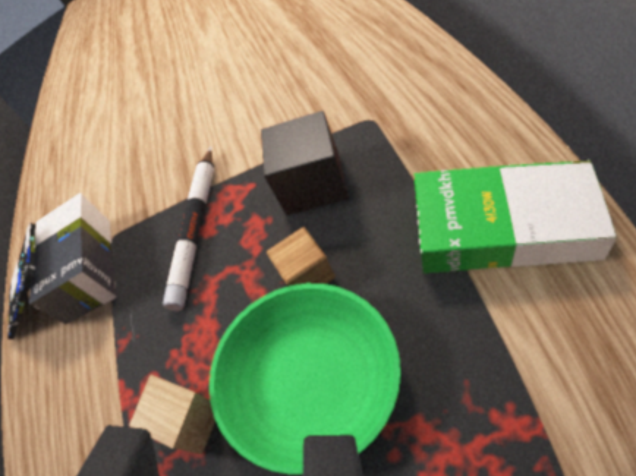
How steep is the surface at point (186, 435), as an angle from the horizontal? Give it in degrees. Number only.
89

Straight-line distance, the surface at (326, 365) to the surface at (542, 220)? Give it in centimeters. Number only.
15.1

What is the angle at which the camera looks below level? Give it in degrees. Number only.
54

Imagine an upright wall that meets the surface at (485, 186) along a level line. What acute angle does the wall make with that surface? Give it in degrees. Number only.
90

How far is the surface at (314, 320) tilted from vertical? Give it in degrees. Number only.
55

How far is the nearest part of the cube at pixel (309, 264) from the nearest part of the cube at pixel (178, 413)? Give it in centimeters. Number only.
8.1

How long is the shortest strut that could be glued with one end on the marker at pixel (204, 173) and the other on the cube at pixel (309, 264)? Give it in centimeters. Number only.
6.7

